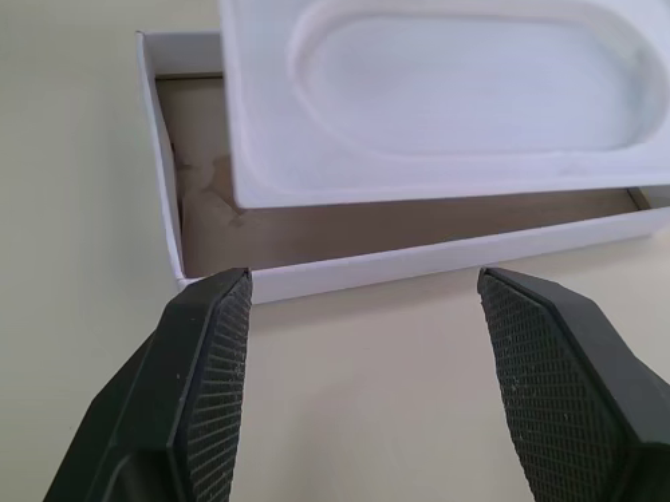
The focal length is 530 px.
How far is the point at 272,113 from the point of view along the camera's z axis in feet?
0.465

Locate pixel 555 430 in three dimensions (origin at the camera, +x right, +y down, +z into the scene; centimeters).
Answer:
(3.0, 2.4, 7.2)

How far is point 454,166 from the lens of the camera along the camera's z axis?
148 millimetres

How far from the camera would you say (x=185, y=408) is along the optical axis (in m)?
0.060

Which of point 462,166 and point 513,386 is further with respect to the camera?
point 462,166

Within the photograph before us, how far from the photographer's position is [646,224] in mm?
196

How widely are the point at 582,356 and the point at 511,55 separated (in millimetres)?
142

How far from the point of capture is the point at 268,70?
5.75 inches

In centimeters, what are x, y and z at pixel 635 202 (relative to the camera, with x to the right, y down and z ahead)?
(11.9, -1.9, 21.2)

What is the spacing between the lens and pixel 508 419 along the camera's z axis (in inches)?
3.52

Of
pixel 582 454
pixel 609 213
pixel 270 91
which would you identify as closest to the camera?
pixel 582 454

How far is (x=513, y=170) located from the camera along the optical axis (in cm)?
15.3

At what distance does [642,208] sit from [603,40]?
66 millimetres

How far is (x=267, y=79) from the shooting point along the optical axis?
0.475 feet

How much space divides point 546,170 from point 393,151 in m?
0.046

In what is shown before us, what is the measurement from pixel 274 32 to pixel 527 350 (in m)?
0.114

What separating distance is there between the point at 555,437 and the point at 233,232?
4.62 inches

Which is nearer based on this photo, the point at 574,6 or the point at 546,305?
the point at 546,305

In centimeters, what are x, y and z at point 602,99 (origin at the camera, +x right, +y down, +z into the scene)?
(9.2, -5.2, 18.4)

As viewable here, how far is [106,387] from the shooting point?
63 mm

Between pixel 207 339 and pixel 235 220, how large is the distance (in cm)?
10.3

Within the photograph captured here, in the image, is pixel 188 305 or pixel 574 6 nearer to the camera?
pixel 188 305

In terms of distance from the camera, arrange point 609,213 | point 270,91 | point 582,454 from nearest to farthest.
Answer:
point 582,454
point 270,91
point 609,213
